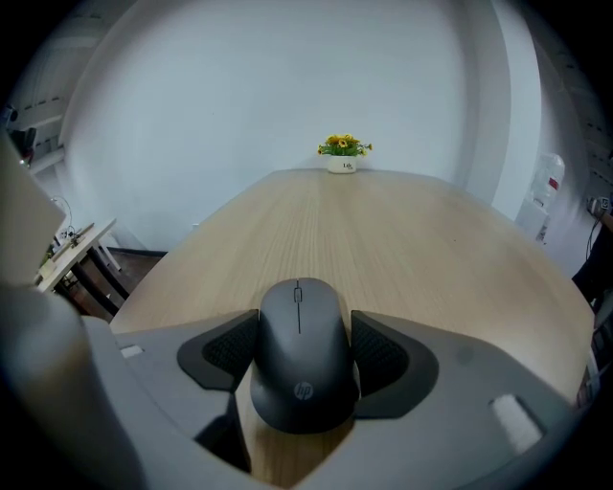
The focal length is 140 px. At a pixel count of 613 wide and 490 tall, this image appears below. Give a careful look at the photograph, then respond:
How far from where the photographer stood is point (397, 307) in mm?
110

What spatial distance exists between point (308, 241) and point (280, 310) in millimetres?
120

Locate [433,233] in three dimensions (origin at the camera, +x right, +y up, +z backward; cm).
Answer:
(21.0, 1.6, -19.6)

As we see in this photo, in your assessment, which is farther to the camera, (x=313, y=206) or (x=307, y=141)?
(x=307, y=141)

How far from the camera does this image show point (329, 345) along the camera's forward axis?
2.94 inches

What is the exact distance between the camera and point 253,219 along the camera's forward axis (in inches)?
10.60

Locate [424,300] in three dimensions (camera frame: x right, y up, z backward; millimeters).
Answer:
(112, -54, -111)

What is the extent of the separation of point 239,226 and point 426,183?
744mm

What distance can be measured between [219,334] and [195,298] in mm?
110

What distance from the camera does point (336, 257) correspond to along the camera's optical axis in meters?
0.169

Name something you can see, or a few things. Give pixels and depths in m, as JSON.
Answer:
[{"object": "dark grey computer mouse", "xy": [302, 354], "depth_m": 0.070}]

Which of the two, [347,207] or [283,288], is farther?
[347,207]

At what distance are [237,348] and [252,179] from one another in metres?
0.937

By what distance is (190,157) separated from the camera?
0.727 metres

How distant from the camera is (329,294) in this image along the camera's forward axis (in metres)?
0.100

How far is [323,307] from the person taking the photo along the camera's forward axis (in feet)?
0.302

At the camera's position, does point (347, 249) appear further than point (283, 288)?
Yes

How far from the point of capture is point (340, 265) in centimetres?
15.8
